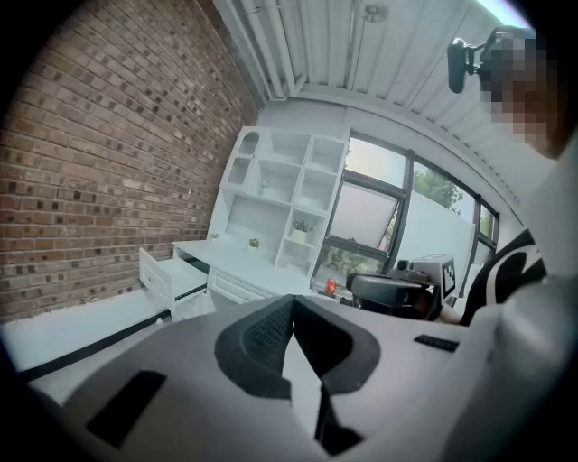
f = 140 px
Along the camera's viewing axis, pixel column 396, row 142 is 1.5 m out.
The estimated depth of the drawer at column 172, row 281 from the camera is 0.5 m.
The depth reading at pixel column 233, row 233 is 1.4 m.
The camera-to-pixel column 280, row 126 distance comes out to 1.4 m.
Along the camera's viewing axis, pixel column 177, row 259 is 0.8 m out.
